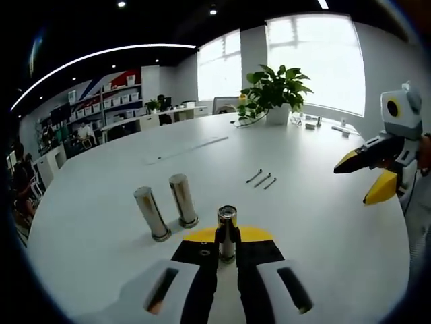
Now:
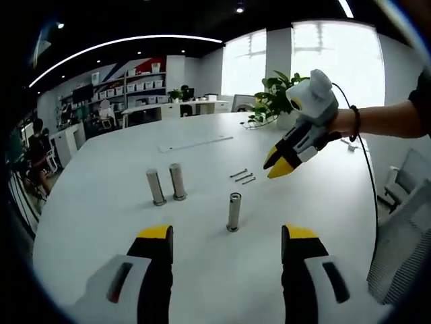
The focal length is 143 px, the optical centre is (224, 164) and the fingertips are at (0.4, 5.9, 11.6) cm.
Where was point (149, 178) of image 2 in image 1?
[139, 202]
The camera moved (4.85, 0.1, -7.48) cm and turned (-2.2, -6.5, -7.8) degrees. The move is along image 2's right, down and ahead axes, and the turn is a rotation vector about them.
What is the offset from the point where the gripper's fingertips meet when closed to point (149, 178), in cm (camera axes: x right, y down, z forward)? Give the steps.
In image 1: (139, 202)
Lens distortion: too large to triangulate
Estimated depth ≈ 20.5 cm
Right of the camera ≈ -12.0 cm
Down from the camera ≈ 2.2 cm
Offset = (right, down, depth) - fingertips = (-12.0, 2.2, 20.5) - (0.4, 5.9, 11.6) = (-12.4, -3.7, 8.9) cm
Would closing now pinch that exact spot? no
